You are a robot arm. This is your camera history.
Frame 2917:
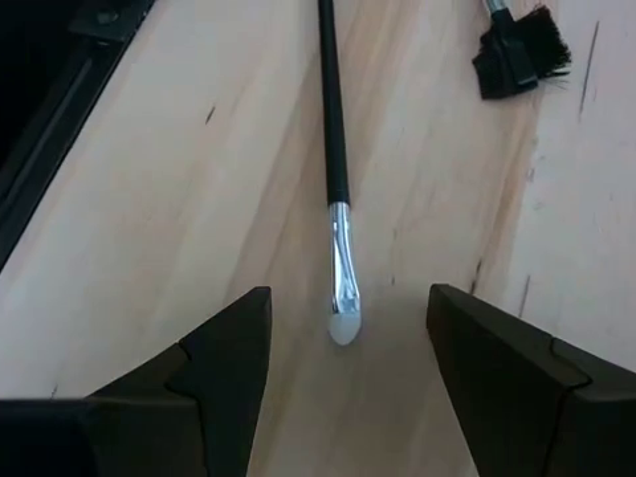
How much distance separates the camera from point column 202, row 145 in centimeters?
12.8 cm from the camera.
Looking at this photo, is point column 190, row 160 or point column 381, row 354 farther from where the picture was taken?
Point column 190, row 160 is farther.
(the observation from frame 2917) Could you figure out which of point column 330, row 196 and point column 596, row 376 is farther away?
That's point column 330, row 196.
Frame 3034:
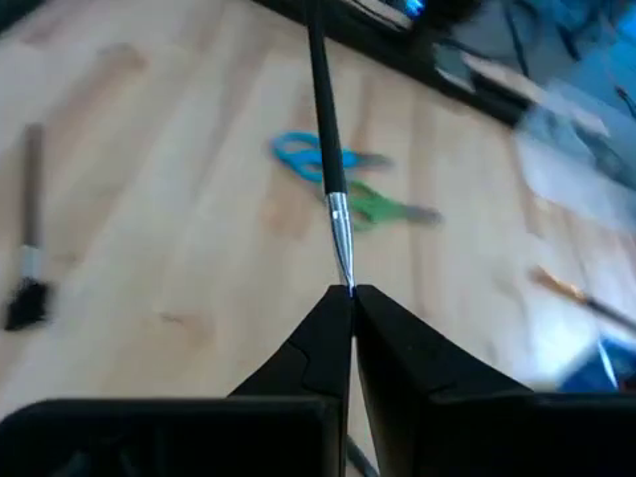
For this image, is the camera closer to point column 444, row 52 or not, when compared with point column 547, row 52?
yes
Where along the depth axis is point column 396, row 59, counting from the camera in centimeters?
It's 54.7 cm away.
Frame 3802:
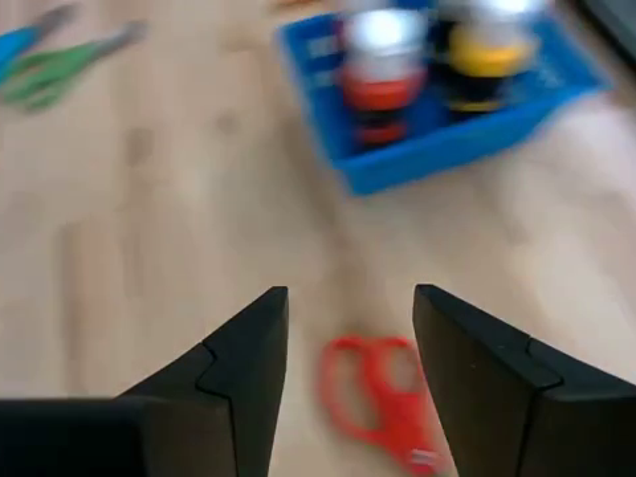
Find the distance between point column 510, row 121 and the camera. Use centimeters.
Its depth is about 22.9 cm.
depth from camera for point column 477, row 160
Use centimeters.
Approximately 27.9 cm.
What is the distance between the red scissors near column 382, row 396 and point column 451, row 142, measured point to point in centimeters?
Around 13.8 cm, point to point.
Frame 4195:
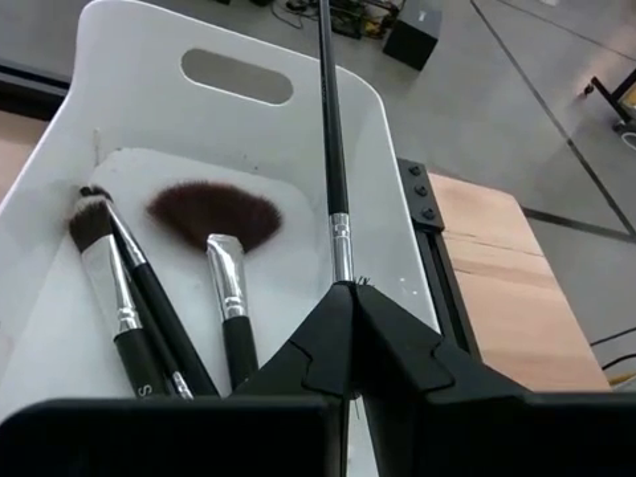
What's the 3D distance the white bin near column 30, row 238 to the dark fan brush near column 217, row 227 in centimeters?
Best guess: 7.9 cm.
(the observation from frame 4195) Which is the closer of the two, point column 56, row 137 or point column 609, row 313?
Should be point column 56, row 137.
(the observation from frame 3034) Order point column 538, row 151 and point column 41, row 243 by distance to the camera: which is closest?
Point column 41, row 243 is closer.
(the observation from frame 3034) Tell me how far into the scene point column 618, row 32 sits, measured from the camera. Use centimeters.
Looks like 400.1 cm.
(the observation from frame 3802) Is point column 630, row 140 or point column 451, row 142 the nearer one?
That would be point column 451, row 142.
